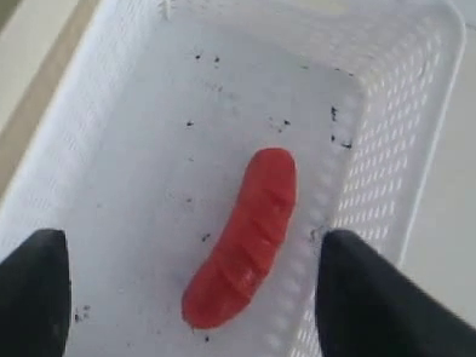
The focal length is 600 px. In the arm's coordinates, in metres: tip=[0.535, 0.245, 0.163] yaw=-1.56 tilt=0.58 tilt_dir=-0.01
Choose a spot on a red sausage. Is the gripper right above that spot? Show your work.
Red sausage: pixel (230, 276)
Where the gripper would land: (180, 255)
Gap right in the image ≈ 0.023 m
Gap up in the image ≈ -0.009 m
Image right, in the arm's axes = (cos(yaw), sin(yaw)) = (cos(-1.56), sin(-1.56)) = (0.011, -1.000)
Image up, in the arm's axes = (-sin(yaw), cos(yaw)) = (1.000, 0.011)
Move = gap right × image right + gap up × image up = 0.023 × (0.011, -1.000) + (-0.009) × (1.000, 0.011) = (-0.009, -0.023) m
New position = tip + move = (0.535, 0.245) + (-0.009, -0.023) = (0.526, 0.222) m
Length of the move = √((-0.009)² + (-0.023)²) = 0.025 m
Lined up (within 0.02 m)? 0.025 ≥ 0.02, so no
